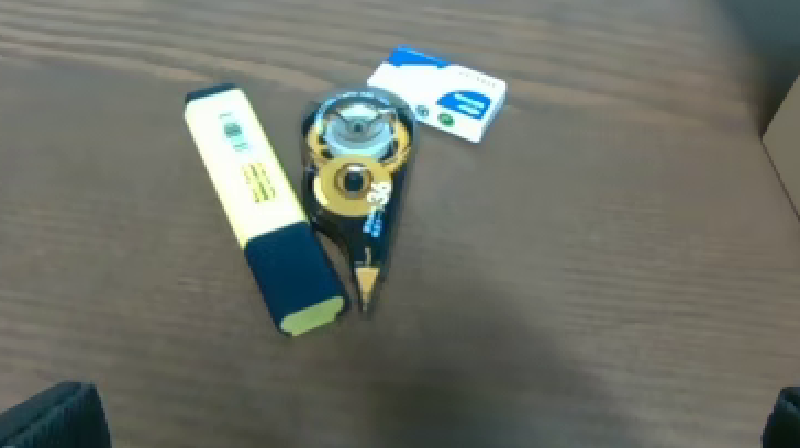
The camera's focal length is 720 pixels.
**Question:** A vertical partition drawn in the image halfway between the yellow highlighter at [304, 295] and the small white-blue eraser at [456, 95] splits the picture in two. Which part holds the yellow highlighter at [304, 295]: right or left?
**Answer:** left

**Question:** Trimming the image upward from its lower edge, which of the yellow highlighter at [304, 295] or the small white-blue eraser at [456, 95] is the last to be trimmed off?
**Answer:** the small white-blue eraser

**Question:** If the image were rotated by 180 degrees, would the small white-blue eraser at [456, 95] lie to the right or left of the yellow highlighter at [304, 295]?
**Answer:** left

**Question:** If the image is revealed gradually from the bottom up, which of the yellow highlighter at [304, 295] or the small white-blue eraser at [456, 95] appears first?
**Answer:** the yellow highlighter

